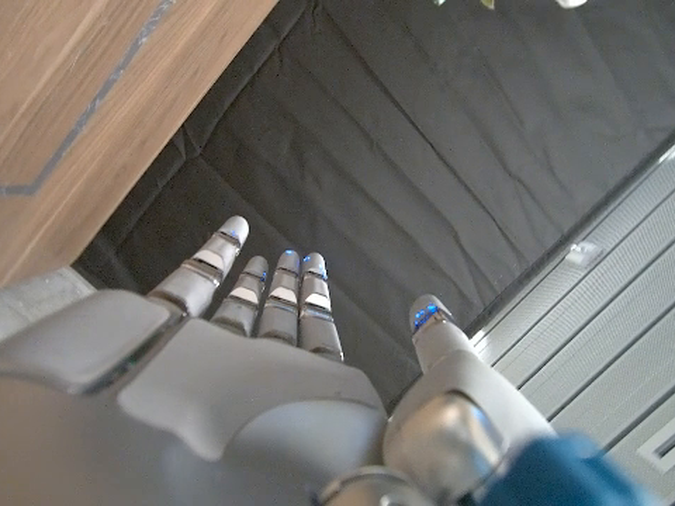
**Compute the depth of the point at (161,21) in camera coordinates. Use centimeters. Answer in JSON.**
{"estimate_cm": 43.6}

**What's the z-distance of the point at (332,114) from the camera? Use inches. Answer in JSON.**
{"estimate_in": 27.7}

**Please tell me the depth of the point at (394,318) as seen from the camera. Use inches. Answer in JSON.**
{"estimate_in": 31.0}

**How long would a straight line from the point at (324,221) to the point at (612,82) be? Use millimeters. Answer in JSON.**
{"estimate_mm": 704}

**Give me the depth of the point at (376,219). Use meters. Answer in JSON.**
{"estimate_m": 0.745}

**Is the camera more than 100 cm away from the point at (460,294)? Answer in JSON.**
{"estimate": false}

